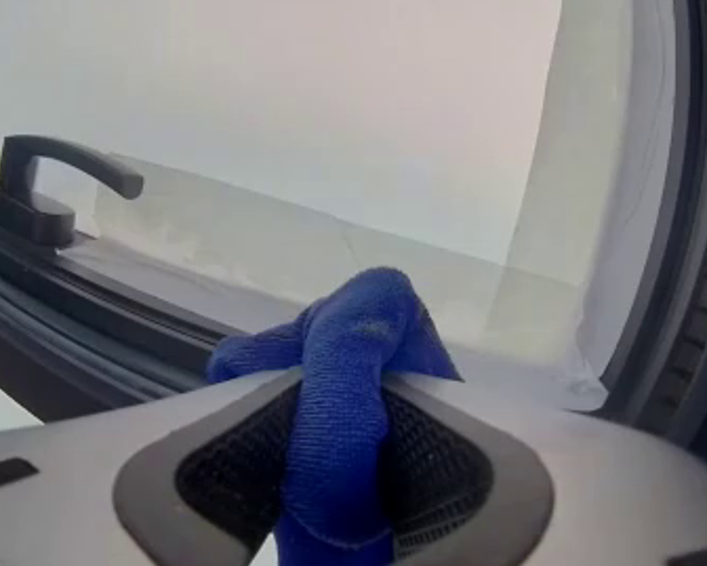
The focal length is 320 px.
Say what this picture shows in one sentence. A gripper holds a bunched blue cloth in front of a pale, window-like panel with a dark frame and a black handle at the left.
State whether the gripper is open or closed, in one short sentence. The gripper looks closed on the item it is holding.
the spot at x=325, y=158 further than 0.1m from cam yes
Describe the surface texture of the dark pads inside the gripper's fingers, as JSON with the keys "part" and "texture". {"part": "dark finger pads", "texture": "grid of small raised bumps or ridges"}
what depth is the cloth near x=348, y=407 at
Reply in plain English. I'd estimate 0.096m.
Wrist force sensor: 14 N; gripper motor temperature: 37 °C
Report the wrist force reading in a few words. 14 N at the wrist
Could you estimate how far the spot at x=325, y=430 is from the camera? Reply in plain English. I'd estimate 0.094m.
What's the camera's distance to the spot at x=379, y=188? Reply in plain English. About 0.166m.
